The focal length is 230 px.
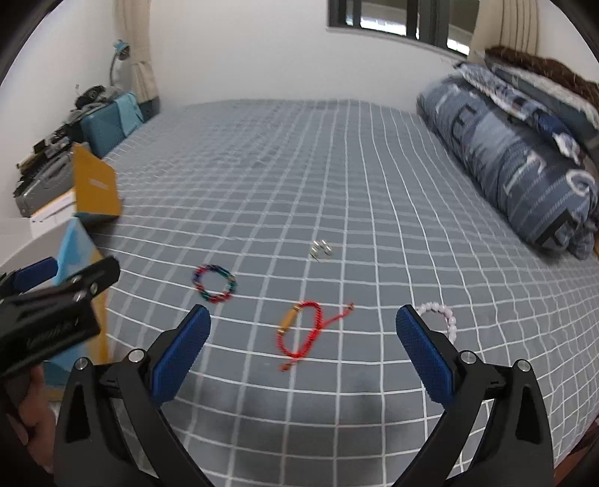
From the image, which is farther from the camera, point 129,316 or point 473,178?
point 473,178

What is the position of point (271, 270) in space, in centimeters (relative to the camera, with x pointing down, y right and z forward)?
(3.6, -4.7, 31.5)

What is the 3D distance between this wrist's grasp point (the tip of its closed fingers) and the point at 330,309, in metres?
0.151

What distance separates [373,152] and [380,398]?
656 mm

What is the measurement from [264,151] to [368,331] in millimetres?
571

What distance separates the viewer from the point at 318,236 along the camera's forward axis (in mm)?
373

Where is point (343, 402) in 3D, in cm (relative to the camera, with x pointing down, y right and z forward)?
(16.1, 3.8, 19.2)

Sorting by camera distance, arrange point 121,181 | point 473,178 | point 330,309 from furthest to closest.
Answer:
point 473,178
point 121,181
point 330,309

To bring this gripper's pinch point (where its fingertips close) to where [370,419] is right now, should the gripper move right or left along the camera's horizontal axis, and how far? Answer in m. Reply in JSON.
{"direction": "right", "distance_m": 0.064}

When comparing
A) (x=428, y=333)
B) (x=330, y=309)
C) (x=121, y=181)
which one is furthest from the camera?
(x=121, y=181)

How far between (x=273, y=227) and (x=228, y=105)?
890 mm

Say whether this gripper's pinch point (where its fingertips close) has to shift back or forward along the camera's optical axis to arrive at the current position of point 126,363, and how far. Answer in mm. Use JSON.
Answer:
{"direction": "back", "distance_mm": 76}

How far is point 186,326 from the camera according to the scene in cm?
8.4

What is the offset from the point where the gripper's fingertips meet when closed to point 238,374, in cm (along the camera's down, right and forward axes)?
(10.1, -7.3, 8.0)

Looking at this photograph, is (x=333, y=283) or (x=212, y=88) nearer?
(x=333, y=283)

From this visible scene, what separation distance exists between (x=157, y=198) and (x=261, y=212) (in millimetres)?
273

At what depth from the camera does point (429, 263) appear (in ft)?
1.077

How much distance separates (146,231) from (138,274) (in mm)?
110

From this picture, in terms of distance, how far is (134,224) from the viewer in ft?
1.245

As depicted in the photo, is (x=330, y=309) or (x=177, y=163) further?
(x=177, y=163)

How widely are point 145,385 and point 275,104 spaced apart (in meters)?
1.104

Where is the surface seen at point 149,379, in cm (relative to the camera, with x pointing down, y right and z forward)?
(4.4, -5.1, 5.3)

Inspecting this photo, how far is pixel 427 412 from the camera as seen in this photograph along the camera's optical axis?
0.174 m

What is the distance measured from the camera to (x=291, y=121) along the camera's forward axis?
2.659 feet

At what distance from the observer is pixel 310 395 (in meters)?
0.198

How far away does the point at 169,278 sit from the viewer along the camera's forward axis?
29.2 centimetres

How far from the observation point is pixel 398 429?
0.165 m
